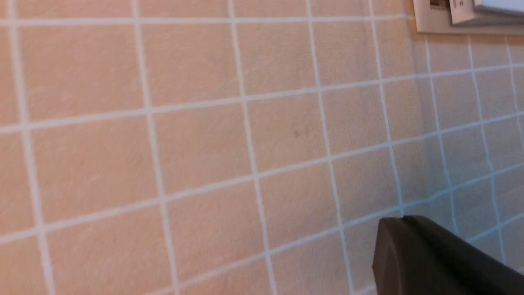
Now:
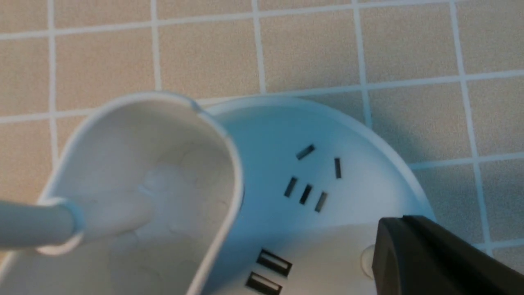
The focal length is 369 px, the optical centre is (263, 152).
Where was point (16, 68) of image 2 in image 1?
out of view
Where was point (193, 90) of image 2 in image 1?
out of view
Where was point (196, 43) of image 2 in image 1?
out of view
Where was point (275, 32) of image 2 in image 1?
out of view
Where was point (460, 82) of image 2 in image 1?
out of view
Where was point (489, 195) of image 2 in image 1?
out of view
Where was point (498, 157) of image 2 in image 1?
out of view
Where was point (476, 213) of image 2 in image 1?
out of view
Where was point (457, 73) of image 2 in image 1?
out of view
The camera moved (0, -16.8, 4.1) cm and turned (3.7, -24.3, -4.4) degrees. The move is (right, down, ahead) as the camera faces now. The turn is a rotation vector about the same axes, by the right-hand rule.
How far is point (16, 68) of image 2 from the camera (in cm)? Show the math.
Same point in image 1: out of view, so can't triangulate
Estimated depth ≈ 17.4 cm
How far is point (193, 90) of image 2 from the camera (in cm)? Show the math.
Same point in image 1: out of view, so can't triangulate
Estimated depth ≈ 17.3 cm
